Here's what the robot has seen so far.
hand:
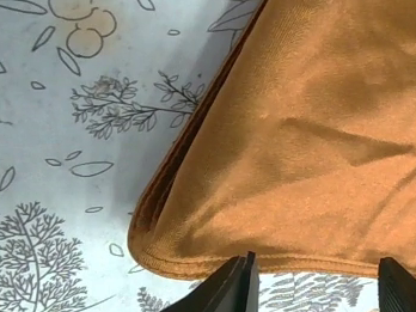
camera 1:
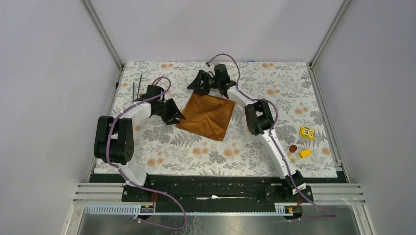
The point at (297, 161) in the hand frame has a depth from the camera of 17.9 cm.
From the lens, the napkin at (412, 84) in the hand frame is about 18.3 cm away.
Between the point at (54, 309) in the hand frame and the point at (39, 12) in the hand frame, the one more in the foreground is the point at (39, 12) in the hand frame.
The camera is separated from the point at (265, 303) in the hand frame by 22.1 cm.
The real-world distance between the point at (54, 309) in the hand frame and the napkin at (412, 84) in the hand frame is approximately 14.5 cm.
